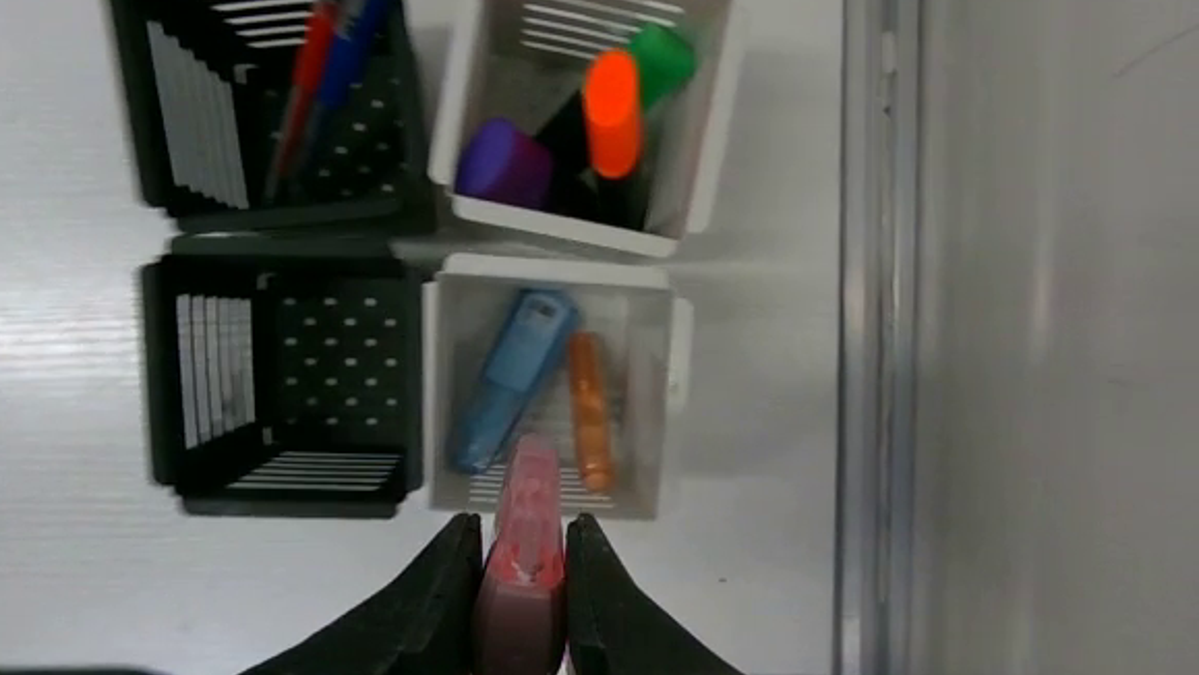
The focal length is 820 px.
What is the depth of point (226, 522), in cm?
36.0
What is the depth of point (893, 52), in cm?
37.1
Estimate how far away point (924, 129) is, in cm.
37.6
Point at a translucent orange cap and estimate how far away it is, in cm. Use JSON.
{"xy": [611, 106], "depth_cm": 24.7}
